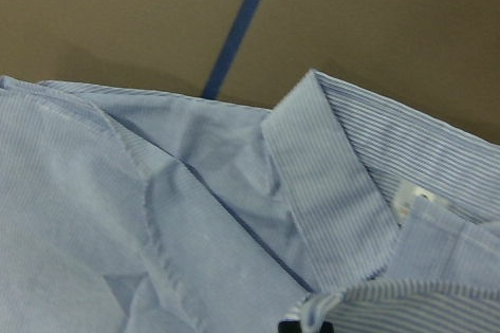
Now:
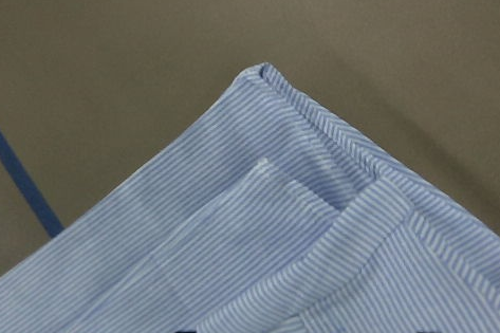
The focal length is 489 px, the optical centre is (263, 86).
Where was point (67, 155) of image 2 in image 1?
out of view
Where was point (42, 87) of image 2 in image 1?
out of view
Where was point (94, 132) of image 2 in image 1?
out of view
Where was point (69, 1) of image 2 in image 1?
out of view
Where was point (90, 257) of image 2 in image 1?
out of view
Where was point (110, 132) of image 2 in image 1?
out of view
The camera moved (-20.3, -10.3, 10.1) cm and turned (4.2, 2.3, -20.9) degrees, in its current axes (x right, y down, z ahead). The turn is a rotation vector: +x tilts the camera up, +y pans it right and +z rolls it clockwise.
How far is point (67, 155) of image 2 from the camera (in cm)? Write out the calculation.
Match in image 1: out of view, so can't triangulate
Estimated depth ≈ 28.3 cm
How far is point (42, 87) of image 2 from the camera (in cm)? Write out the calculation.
Match in image 1: out of view, so can't triangulate
Estimated depth ≈ 29.3 cm
